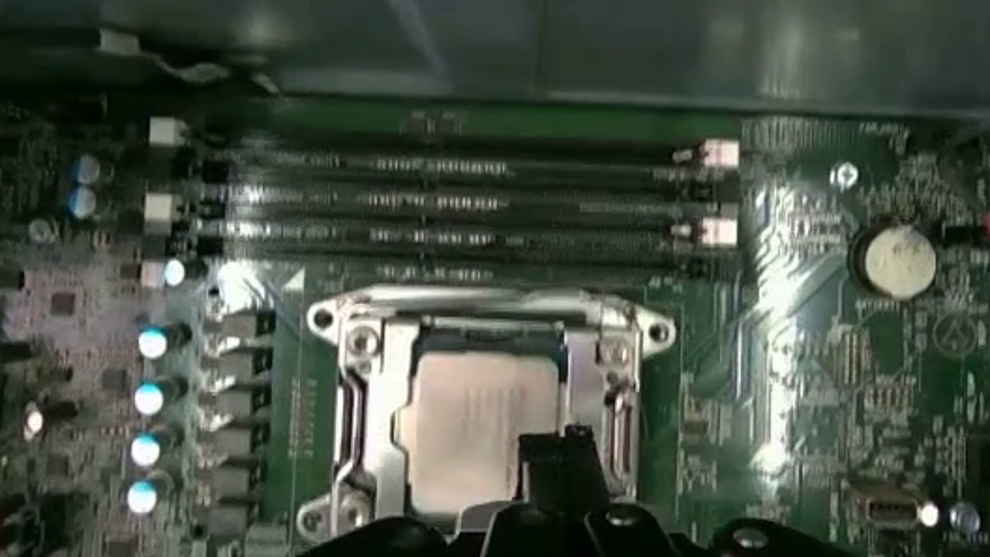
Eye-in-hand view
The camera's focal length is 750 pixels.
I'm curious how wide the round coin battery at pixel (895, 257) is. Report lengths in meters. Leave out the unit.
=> 0.023
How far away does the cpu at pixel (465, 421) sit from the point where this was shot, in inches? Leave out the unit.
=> 7.9
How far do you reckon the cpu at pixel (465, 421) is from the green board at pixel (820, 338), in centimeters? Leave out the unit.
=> 10.2
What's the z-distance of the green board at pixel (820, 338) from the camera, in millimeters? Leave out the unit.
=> 209
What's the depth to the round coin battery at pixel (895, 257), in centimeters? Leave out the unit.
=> 20.5
